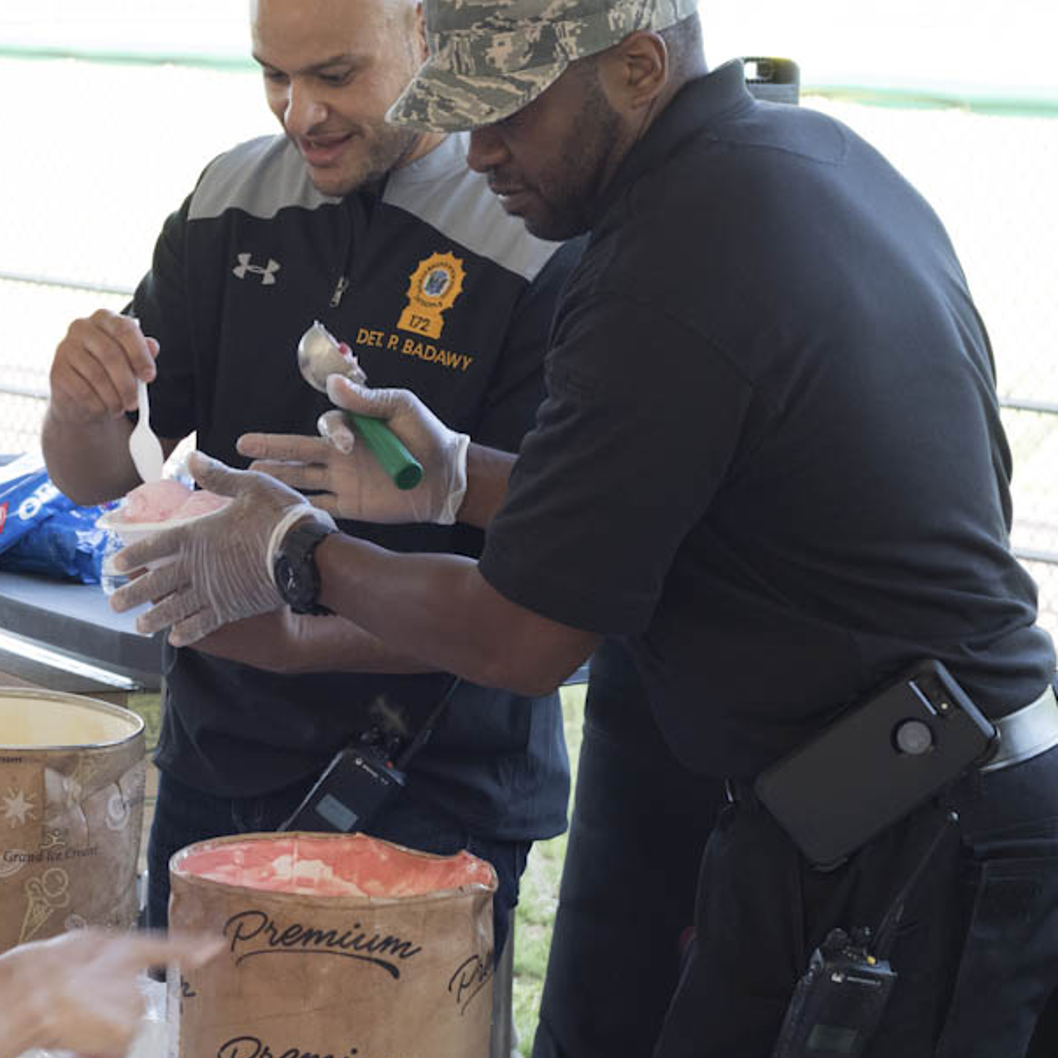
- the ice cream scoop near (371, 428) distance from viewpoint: 231 cm
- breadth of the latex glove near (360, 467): 11 cm
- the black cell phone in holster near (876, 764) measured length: 17 cm
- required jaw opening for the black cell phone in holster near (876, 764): 9 cm
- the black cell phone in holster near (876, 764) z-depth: 205 cm
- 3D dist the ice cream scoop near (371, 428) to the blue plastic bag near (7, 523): 72 cm
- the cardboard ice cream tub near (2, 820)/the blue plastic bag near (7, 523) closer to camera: the cardboard ice cream tub
